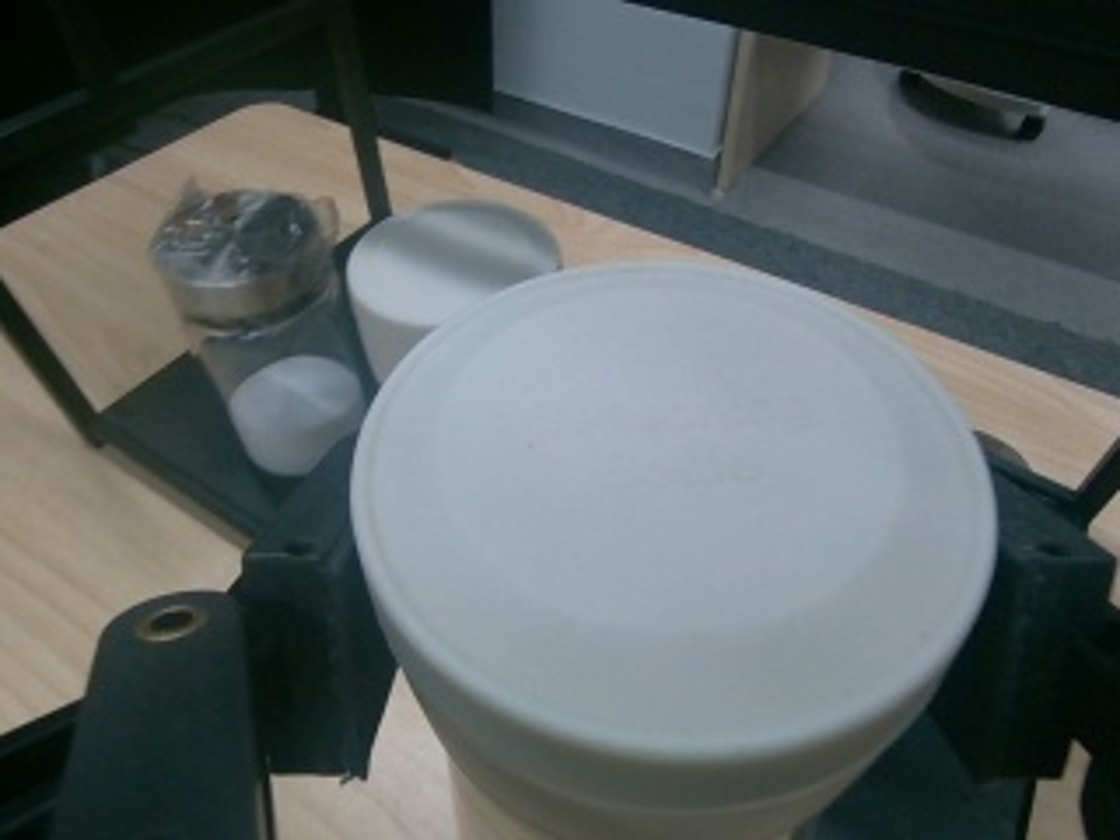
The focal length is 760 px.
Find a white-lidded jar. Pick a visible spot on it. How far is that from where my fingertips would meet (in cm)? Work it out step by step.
Where the fingertips would meet: at (630, 465), depth ≈ 11.2 cm
White-lidded jar: at (670, 523), depth ≈ 7.2 cm
Forward = object depth - fingertip depth = 7.2 - 11.2 = -4.0 cm
Right of the fingertips ≈ 0.1 cm
Down from the fingertips ≈ 0.3 cm
Total distance = √(forward² + right² + down²) = √((-4.0)² + 0.1² + 0.3²) = 4.0 cm
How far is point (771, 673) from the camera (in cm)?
6.2
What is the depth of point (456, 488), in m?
0.07
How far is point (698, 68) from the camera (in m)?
1.60
